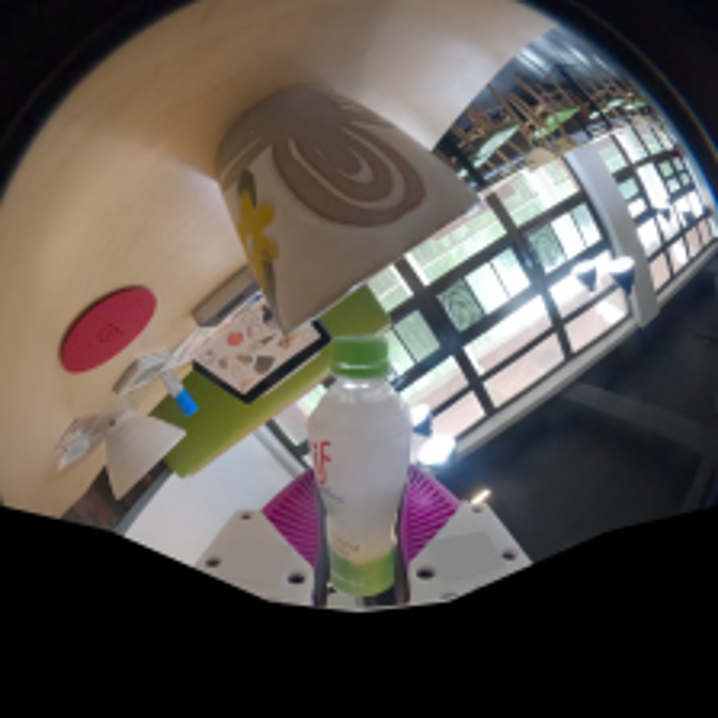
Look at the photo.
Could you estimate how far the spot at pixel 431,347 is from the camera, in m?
3.09 m
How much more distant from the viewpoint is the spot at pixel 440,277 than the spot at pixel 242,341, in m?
2.39 m
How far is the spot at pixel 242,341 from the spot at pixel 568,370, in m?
3.79 m
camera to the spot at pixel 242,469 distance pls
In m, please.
2.15 m
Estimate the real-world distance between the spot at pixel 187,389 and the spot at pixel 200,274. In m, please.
1.11 m
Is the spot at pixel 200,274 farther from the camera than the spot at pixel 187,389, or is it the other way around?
The spot at pixel 187,389
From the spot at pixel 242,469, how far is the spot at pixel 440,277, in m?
2.77 m
